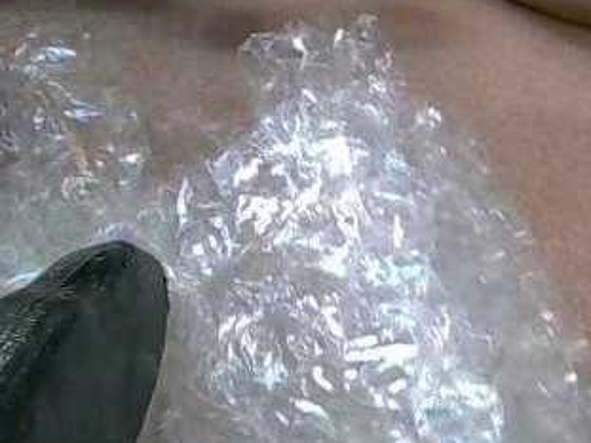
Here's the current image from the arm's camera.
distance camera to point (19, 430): 6.3 cm
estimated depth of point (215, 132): 15.9 cm
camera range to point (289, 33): 20.2 cm
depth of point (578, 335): 14.3 cm
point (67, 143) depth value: 14.0 cm
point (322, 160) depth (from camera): 15.4 cm
